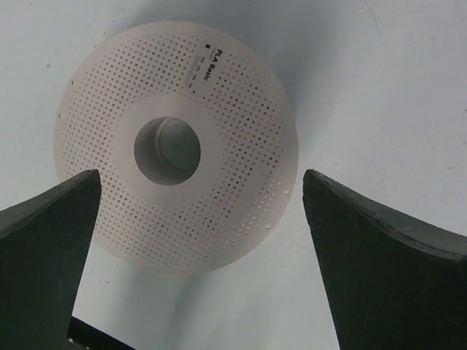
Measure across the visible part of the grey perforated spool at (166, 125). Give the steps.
True size ≈ 19.4 cm
Opposite edges: (115, 38), (242, 255)
Size in the image = √((242 - 115)² + (255 - 38)²) = 251 px
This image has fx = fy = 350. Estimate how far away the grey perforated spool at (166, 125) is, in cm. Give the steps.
Distance = focal length × true size / size in the image = 350 × 19.4 / 251 = 27.1 cm
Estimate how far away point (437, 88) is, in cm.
29.0
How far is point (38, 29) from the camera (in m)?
0.361
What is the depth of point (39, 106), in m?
0.368
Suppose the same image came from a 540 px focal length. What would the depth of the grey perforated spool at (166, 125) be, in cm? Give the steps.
Distance = focal length × true size / size in the image = 540 × 19.4 / 251 = 41.7 cm
